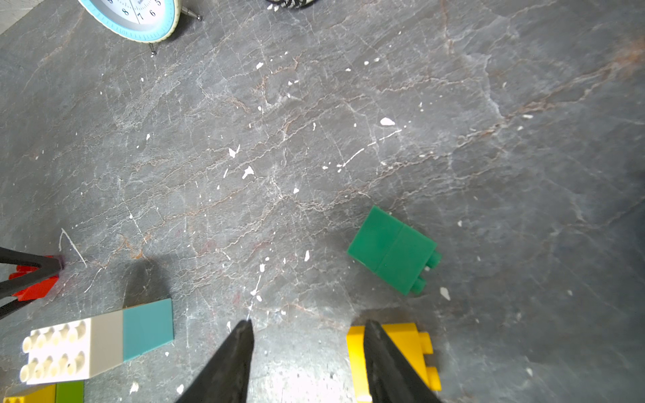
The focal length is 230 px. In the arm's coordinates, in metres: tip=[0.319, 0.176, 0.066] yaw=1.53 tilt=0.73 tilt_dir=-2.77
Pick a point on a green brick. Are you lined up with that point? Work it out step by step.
Green brick: at (395, 251)
Spot straight below the gripper: (340, 302)
Error right in the image ≈ 0.035 m
Error up in the image ≈ 0.030 m
Image right, in the arm's axes = (cos(yaw), sin(yaw)) = (cos(1.53), sin(1.53)) = (0.041, 0.999)
Image up, in the arm's axes = (-sin(yaw), cos(yaw)) = (-0.999, 0.041)
Move = error right · image right + error up · image up = 0.035 · (0.041, 0.999) + 0.030 · (-0.999, 0.041) = (-0.029, 0.036) m
Target = tip + move = (0.319, 0.176) + (-0.029, 0.036) = (0.290, 0.212) m
Length of the move = √((-0.029)² + 0.036²) = 0.046 m
Lined up (within 0.02 m)? 0.046 ≥ 0.02, so no
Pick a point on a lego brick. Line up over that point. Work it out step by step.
Lego brick: at (148, 332)
Spot straight below the gripper: (340, 302)
Error right in the image ≈ -0.144 m
Error up in the image ≈ -0.028 m
Image right, in the arm's axes = (cos(yaw), sin(yaw)) = (cos(1.53), sin(1.53)) = (0.041, 0.999)
Image up, in the arm's axes = (-sin(yaw), cos(yaw)) = (-0.999, 0.041)
Move = error right · image right + error up · image up = -0.144 · (0.041, 0.999) + (-0.028) · (-0.999, 0.041) = (0.022, -0.145) m
Target = tip + move = (0.319, 0.176) + (0.022, -0.145) = (0.341, 0.031) m
Length of the move = √(0.022² + (-0.145)²) = 0.147 m
Already lined up (within 0.02 m)? 0.147 ≥ 0.02, so no
